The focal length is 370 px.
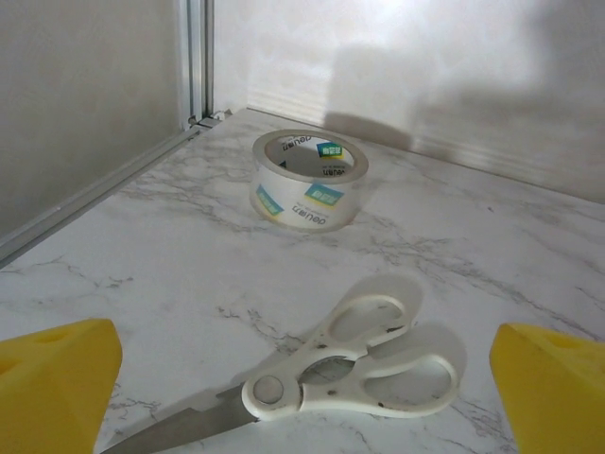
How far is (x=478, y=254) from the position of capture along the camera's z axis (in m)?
0.321

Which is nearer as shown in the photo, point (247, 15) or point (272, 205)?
point (272, 205)

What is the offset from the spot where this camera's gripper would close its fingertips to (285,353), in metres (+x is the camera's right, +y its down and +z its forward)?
(-0.010, 0.046, 0.123)

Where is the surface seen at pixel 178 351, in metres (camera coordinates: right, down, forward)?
(-0.070, 0.072, 0.210)

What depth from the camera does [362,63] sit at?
446 millimetres

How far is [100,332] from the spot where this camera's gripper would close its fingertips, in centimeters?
5.0

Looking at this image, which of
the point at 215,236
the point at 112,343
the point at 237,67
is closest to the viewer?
the point at 112,343

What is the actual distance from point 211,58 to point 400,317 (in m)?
0.428

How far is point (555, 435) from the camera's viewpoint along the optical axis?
73mm

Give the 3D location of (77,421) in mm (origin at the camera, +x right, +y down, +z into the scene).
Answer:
(-49, 43, 80)

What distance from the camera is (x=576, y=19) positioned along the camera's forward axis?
14.15 inches

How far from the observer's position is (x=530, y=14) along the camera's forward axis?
368 millimetres

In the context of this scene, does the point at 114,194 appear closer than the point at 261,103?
Yes

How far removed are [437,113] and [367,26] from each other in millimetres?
131

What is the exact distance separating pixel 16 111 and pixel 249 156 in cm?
20.6

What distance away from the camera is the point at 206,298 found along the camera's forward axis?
0.797ft

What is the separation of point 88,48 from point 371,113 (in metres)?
0.320

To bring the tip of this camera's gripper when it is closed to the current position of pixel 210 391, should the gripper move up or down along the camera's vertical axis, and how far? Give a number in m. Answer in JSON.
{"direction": "down", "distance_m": 0.057}

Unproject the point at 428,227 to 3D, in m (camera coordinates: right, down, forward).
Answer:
(0.119, 0.002, 0.345)

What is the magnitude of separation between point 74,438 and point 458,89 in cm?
46.5

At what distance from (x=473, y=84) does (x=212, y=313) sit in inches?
14.97

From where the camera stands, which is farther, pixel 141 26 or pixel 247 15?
pixel 247 15

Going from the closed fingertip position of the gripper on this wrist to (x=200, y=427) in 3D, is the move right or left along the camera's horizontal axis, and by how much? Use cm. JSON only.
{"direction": "left", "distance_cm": 4.9}

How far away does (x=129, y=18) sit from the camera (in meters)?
0.384

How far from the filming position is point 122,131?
0.419 m

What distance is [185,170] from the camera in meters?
0.364

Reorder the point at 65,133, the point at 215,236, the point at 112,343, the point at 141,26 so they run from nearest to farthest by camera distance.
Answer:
the point at 112,343 → the point at 215,236 → the point at 65,133 → the point at 141,26
